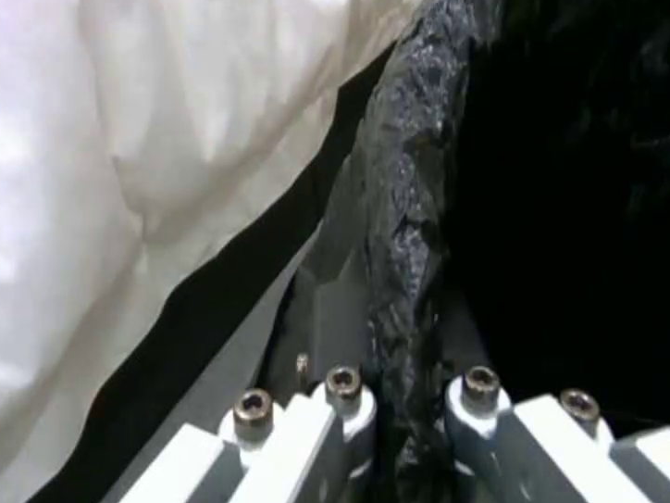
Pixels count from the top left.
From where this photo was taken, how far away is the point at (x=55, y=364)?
About 22.4 cm.
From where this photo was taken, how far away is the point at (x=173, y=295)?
About 34.1 cm.
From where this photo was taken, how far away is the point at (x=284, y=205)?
About 46.2 cm.
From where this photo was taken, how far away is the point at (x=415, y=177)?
About 10.8 cm.
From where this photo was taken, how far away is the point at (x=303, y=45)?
About 34.5 cm.
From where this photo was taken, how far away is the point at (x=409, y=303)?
About 9.7 cm.
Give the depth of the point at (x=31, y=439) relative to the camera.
About 22.5 cm.
